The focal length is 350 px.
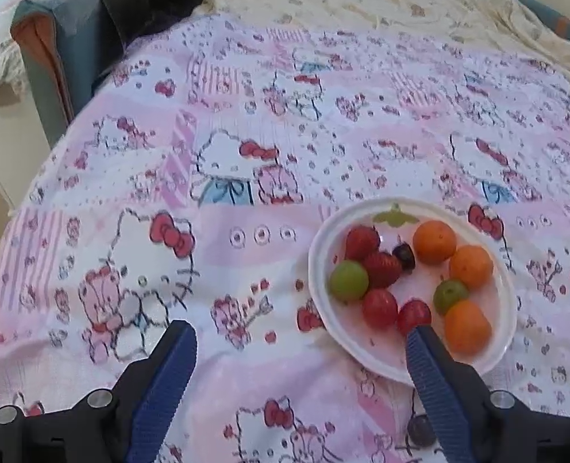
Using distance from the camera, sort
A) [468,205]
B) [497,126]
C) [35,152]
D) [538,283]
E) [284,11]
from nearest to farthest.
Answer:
[538,283] → [468,205] → [497,126] → [35,152] → [284,11]

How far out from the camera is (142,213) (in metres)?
0.296

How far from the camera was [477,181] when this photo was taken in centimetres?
39.3

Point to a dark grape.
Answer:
(422, 429)

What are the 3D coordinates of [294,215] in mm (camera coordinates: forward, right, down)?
(331, 9, -15)

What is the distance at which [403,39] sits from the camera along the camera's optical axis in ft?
2.506

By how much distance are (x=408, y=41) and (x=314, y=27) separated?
0.780ft

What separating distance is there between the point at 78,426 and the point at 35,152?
32.55 inches

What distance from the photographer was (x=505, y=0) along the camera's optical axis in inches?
38.50

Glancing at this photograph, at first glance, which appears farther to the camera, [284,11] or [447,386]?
[284,11]

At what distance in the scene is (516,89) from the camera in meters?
0.618

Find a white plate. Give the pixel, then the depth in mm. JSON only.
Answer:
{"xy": [376, 348], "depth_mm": 264}

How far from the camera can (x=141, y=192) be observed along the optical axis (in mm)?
309

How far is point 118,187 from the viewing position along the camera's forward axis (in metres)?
0.311

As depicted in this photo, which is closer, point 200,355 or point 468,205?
point 200,355

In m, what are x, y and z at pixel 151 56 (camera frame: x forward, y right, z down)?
(0.428, -0.189, -0.245)

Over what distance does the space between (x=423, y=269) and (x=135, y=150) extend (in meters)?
0.319

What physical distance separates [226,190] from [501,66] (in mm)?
835

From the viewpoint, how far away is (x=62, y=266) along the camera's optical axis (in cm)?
26.1
